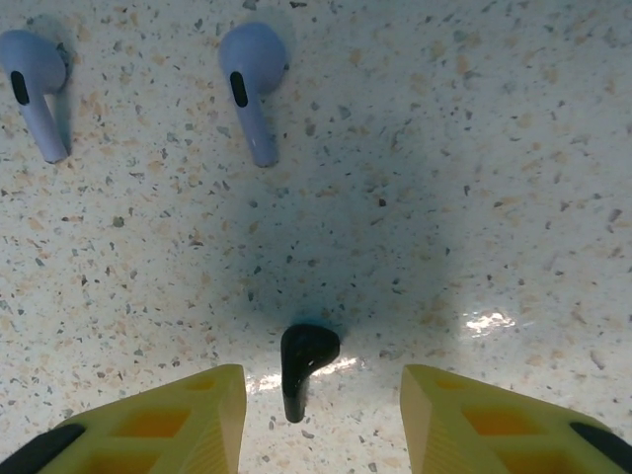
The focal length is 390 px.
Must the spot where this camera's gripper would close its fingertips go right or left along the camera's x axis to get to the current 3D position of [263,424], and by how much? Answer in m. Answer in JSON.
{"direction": "left", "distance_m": 0.018}

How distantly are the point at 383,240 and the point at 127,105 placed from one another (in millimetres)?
80

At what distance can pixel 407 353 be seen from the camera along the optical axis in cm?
11.1

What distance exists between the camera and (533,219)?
0.327 feet

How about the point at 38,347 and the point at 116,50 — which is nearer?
the point at 116,50

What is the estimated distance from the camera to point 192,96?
0.104 m

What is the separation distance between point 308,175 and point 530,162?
0.187 feet

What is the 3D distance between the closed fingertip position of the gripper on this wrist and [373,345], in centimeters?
2.4

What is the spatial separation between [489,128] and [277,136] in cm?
5.4

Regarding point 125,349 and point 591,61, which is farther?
point 125,349

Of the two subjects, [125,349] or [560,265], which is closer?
[560,265]

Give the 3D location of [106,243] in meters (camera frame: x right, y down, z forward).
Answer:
(-0.063, 0.001, 0.115)

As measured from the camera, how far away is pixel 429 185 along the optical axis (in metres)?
0.101

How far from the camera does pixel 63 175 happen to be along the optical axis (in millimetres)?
112

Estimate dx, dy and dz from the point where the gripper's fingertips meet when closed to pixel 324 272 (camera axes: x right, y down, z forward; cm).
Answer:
(0.1, -2.6, 1.6)

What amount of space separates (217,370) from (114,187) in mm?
63

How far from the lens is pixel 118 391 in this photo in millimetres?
125

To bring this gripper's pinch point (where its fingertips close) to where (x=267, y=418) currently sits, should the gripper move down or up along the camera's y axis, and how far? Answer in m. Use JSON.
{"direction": "down", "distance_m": 0.021}

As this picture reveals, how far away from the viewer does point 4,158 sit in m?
0.114

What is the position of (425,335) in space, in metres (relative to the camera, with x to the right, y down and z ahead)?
(0.030, 0.027, 0.109)

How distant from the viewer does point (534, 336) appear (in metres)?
0.106

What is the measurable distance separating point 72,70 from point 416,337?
4.78 inches

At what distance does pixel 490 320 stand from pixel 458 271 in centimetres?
1.7

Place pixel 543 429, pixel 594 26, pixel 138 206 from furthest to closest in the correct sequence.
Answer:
pixel 138 206, pixel 594 26, pixel 543 429

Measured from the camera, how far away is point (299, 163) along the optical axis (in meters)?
0.104

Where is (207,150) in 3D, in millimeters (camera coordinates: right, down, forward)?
(-30, -25, 106)

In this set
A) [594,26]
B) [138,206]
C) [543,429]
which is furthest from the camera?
[138,206]
